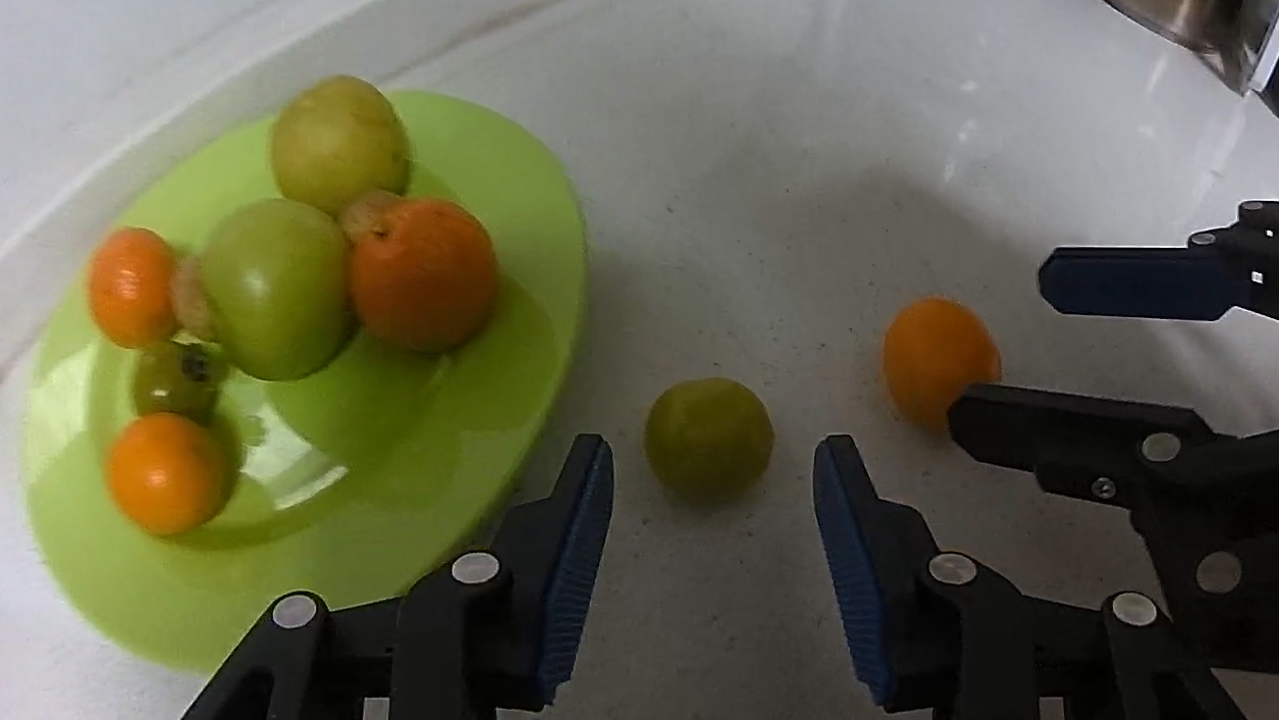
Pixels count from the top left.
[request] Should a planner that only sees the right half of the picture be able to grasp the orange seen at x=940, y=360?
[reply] Yes
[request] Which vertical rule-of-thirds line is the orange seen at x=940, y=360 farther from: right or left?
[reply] Left
